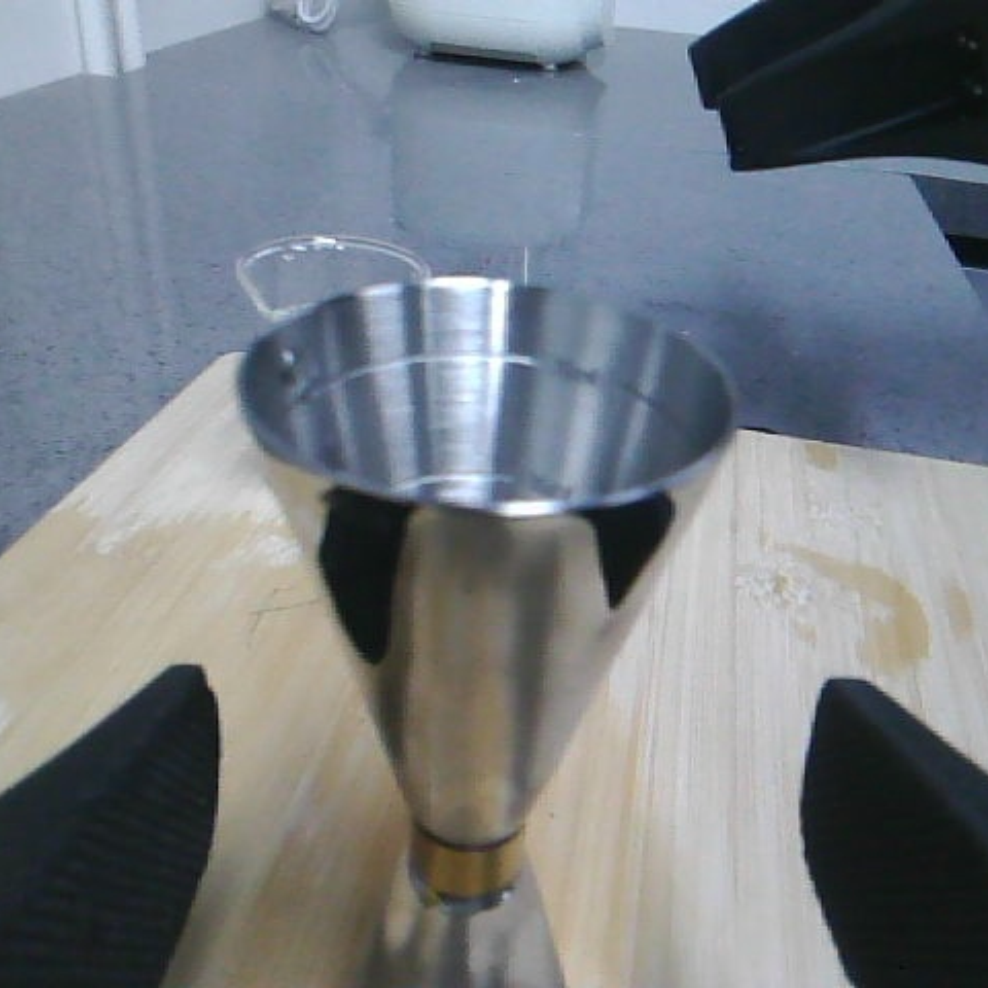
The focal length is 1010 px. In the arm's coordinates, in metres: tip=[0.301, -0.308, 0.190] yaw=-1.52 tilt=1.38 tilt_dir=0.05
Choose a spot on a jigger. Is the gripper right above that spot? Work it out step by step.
Jigger: pixel (495, 451)
Where the gripper would land: (513, 841)
Error right in the picture ~ -0.003 m
Error up in the picture ~ 0.018 m
Picture right, in the arm's axes = (cos(yaw), sin(yaw)) = (cos(-1.52), sin(-1.52)) = (0.051, -0.999)
Picture up, in the arm's axes = (-sin(yaw), cos(yaw)) = (0.999, 0.051)
Move = error right * picture right + error up * picture up = -0.003 * (0.051, -0.999) + 0.018 * (0.999, 0.051) = (0.018, 0.004) m
Goal = tip + move = (0.301, -0.308) + (0.018, 0.004) = (0.319, -0.304) m
Distance to move = sqrt(0.018**2 + 0.004**2) = 0.018 m
Lined up (within 0.02 m)? 0.018 < 0.02, so yes
